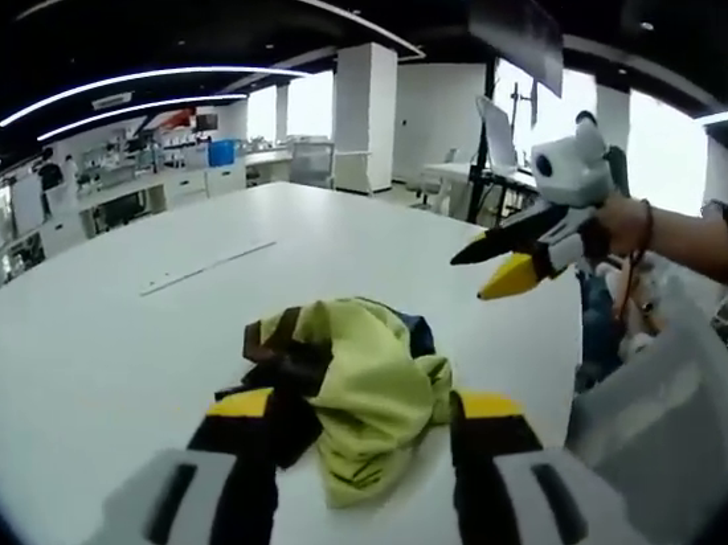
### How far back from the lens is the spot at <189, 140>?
Around 458.6 centimetres.

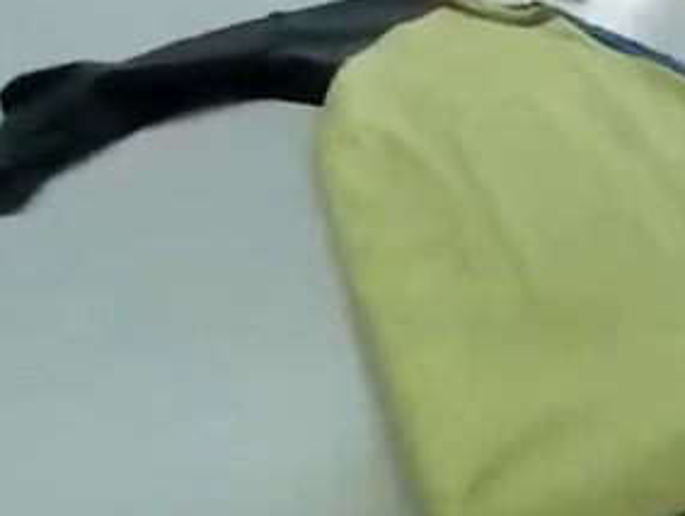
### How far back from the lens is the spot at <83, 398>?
Around 15.6 centimetres.

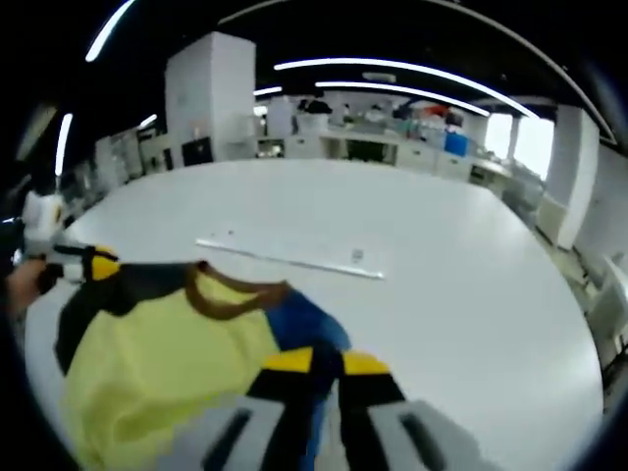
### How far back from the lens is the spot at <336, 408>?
Around 11.5 centimetres.

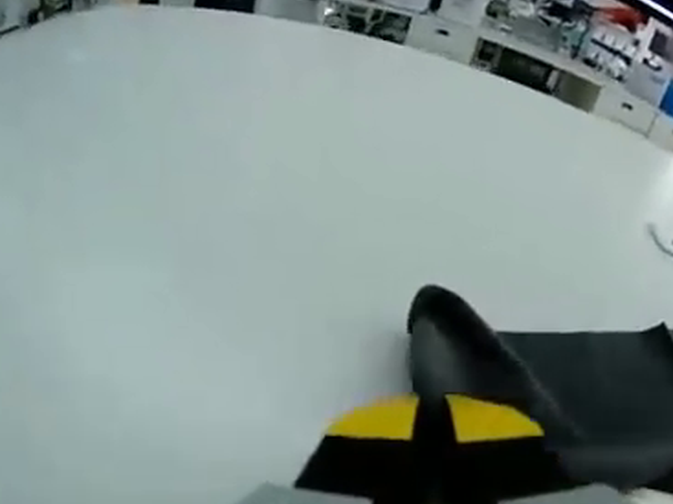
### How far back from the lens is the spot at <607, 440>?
Around 14.6 centimetres.

